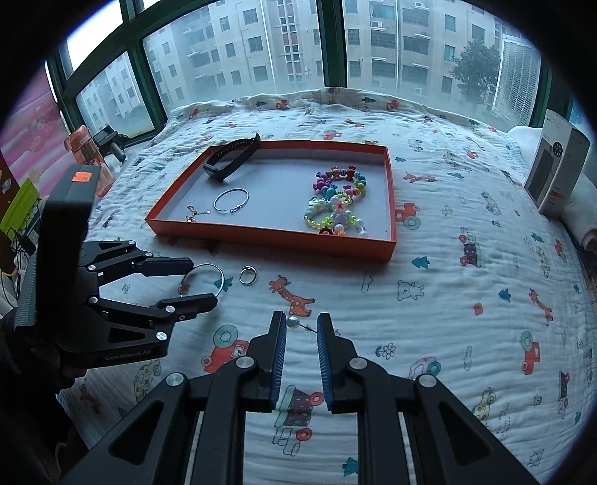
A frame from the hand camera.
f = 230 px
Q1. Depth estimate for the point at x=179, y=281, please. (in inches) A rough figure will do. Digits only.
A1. 9

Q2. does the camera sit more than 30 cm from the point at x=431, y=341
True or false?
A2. False

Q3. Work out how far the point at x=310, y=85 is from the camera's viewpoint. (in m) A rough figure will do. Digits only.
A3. 0.47

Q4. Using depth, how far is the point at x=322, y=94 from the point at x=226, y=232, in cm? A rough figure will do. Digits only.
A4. 45

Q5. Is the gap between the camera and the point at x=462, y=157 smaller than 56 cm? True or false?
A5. True

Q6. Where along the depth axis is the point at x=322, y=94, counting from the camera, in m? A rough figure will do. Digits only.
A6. 0.45

